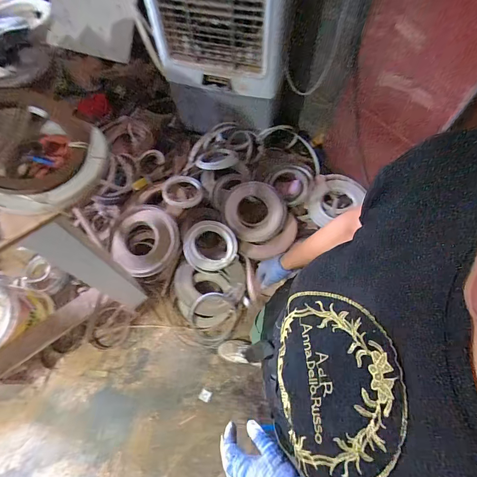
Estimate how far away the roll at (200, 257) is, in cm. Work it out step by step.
Opposite edges: (183, 246), (238, 246)
Actual size: about 26.5 cm
Size in the image = 238 - 183 = 55 px
Focal length: about 300 px
Depth = focal length * actual size / size in the image = 300 * 26.5 / 55 = 144.5 cm
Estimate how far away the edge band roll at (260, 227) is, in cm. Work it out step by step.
Opposite edges: (223, 212), (287, 212)
Actual size: about 32.3 cm
Size in the image = 287 - 223 = 64 px
Depth = focal length * actual size / size in the image = 300 * 32.3 / 64 = 151.4 cm
